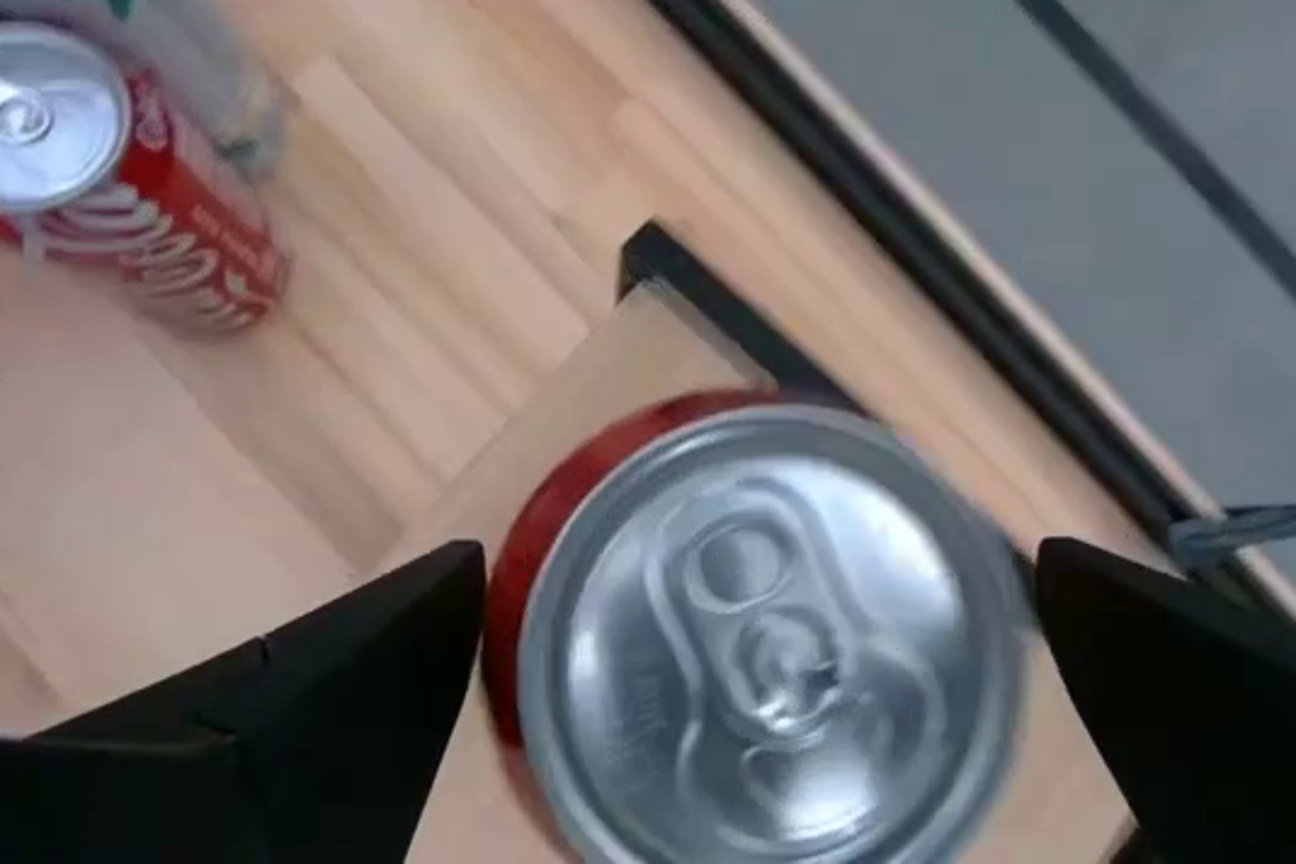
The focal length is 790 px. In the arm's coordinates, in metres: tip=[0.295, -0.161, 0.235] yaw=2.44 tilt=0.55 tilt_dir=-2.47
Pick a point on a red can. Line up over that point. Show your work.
Red can: at (760, 634)
Where the gripper would land: (771, 568)
Error right in the picture ≈ -0.004 m
Error up in the picture ≈ -0.008 m
Picture right, in the arm's axes = (cos(yaw), sin(yaw)) = (cos(2.44), sin(2.44)) = (-0.764, 0.645)
Picture up, in the arm's axes = (-sin(yaw), cos(yaw)) = (-0.645, -0.764)
Move = error right × picture right + error up × picture up = -0.004 × (-0.764, 0.645) + (-0.008) × (-0.645, -0.764) = (0.008, 0.004) m
Target = tip + move = (0.295, -0.161) + (0.008, 0.004) = (0.303, -0.157) m
Distance to move = √(0.008² + 0.004²) = 0.009 m
Lined up before the move (within 0.02 m)? 0.009 < 0.02, so yes
